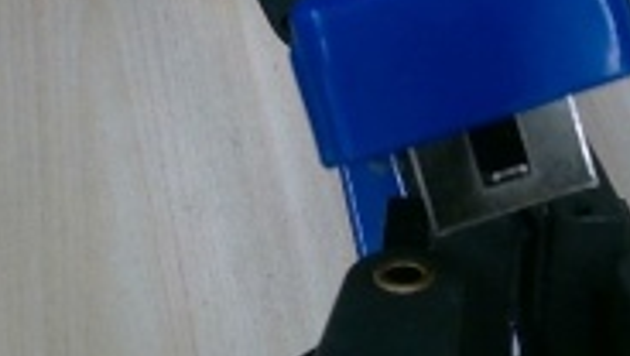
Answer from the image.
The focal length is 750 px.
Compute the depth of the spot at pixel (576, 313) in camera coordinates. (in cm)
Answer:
7.6 cm
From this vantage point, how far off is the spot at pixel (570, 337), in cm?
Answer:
7.6 cm
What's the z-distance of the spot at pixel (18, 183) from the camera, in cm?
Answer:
20.3 cm
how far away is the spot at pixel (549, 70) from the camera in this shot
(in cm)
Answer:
6.5 cm
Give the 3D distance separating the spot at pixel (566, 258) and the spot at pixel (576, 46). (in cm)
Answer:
2.3 cm
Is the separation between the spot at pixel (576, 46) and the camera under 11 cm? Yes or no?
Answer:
yes
